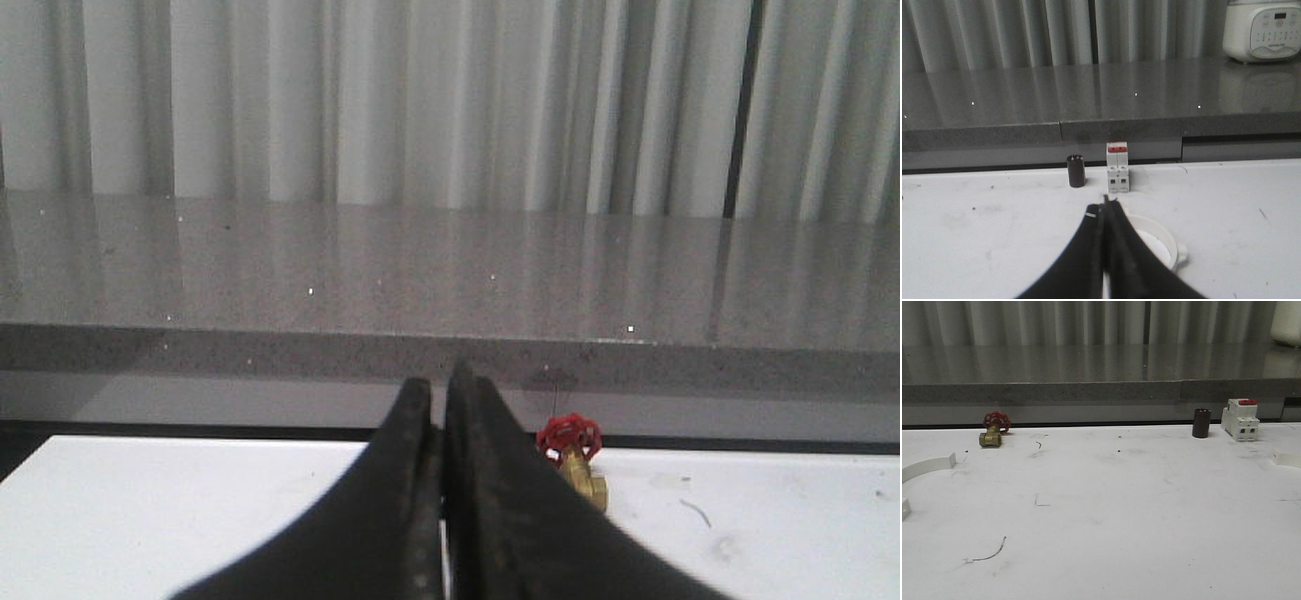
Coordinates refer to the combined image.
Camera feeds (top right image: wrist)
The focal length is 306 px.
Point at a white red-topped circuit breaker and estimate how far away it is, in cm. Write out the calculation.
Location: (1117, 167)
Edges: (1116, 142), (1119, 192)
Size in the image = sqrt((1119 - 1116)^2 + (192 - 142)^2) = 50 px
Physical size ≈ 8.4 cm
Depth = focal length * physical size / size in the image = 306 * 8.4 / 50 = 51.4 cm
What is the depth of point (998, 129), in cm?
57.4
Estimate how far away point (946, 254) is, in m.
0.407
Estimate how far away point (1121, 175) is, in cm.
49.8
